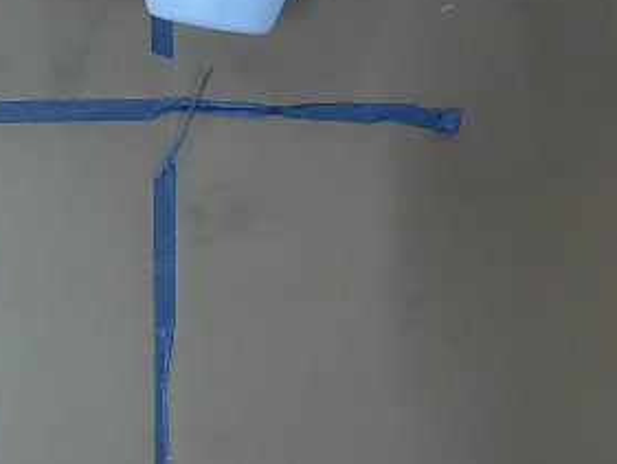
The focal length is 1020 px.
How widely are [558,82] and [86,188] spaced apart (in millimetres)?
220

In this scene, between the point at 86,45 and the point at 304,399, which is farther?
the point at 304,399

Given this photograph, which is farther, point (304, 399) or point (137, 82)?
point (304, 399)

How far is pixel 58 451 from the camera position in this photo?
0.470m

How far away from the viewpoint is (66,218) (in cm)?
45.5

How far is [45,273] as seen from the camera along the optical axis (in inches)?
17.99

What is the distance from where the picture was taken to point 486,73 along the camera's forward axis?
473 millimetres

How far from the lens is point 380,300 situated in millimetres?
481

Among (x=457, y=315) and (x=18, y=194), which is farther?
(x=457, y=315)

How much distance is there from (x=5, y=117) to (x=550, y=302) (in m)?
0.264

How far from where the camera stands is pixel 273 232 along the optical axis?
0.469 metres

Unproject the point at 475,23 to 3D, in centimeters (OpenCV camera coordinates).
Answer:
(7.5, -9.5, 46.9)

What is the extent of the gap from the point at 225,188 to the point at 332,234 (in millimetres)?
54

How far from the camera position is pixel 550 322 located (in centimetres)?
49.4

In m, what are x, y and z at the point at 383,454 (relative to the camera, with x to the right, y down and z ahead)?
(0.034, 0.103, 0.492)

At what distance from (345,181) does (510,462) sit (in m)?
0.154

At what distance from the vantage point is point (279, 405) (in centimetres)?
48.2

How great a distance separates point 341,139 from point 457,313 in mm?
97

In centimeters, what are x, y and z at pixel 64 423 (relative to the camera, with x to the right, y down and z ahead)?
(-11.2, 8.8, 46.8)

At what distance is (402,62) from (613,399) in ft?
0.611

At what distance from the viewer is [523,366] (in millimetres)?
495
